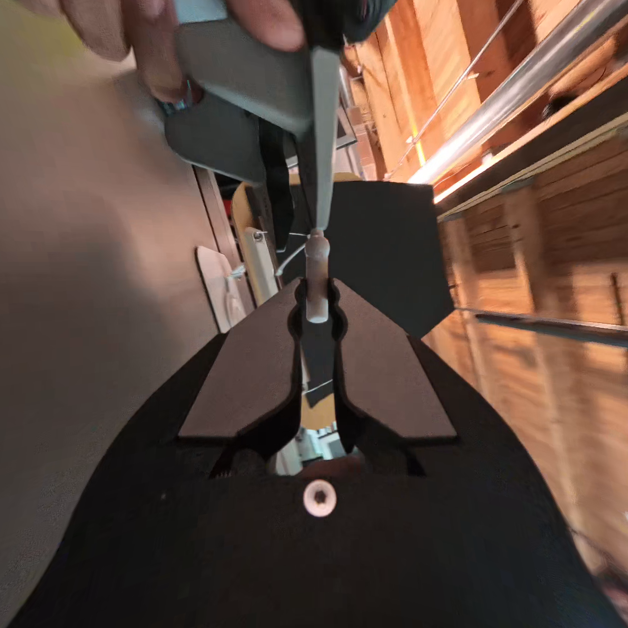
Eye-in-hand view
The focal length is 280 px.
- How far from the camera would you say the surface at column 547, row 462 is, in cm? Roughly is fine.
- 377 cm.
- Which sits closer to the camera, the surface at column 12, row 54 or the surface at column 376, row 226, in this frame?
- The surface at column 12, row 54.
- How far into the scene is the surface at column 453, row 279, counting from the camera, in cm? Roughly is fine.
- 478 cm.
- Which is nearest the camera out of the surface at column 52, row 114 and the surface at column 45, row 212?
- The surface at column 45, row 212.
